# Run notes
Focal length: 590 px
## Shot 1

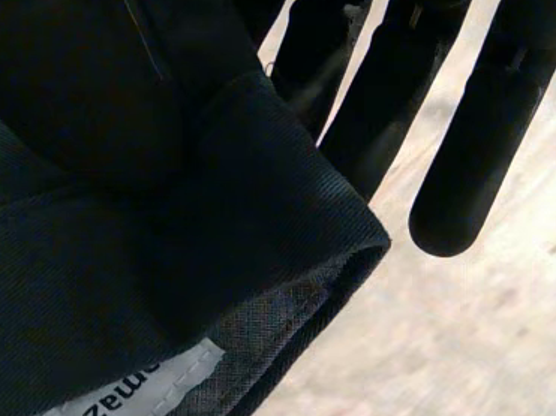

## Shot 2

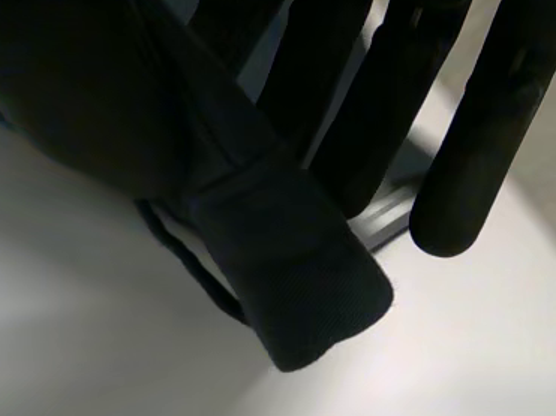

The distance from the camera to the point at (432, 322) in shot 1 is 68 cm.
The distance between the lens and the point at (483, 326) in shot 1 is 67 cm.
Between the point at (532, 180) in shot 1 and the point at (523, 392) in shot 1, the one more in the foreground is the point at (523, 392) in shot 1.
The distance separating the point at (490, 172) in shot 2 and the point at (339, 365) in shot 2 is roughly 15 cm.
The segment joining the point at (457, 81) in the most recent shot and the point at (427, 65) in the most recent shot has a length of 57 cm.
